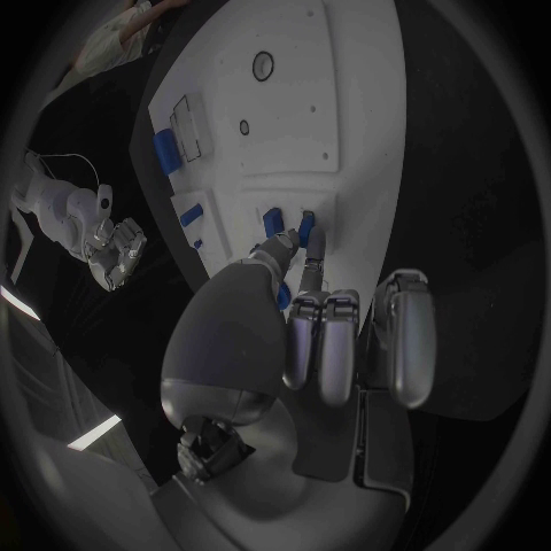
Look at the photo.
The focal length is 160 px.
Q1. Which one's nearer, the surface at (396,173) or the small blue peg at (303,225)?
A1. The surface at (396,173)

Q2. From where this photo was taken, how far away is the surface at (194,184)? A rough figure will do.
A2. Roughly 22 cm

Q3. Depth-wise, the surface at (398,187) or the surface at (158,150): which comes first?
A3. The surface at (398,187)

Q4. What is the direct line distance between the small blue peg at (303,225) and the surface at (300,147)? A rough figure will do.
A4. Roughly 5 cm

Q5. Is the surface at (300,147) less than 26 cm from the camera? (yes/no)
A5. Yes

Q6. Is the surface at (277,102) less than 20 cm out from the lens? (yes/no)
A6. Yes

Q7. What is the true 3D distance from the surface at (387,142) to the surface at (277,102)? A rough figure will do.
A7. Roughly 9 cm

